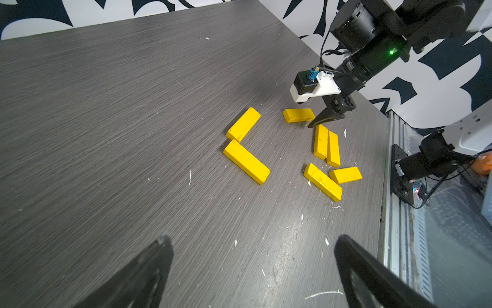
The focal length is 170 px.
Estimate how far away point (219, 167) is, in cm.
29.7
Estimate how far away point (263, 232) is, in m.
0.28
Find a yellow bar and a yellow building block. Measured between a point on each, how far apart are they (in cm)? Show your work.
Yellow bar: pixel (293, 114), depth: about 42.1 cm
Yellow building block: pixel (313, 173), depth: about 35.8 cm
Offset in the image plane: about 12.9 cm
Depth offset = 42.1 - 35.8 = 6.3 cm
Total distance = sqrt(offset in the image plane^2 + depth offset^2) = sqrt(12.9^2 + 6.3^2) = 14.4 cm
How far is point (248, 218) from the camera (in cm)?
27.8
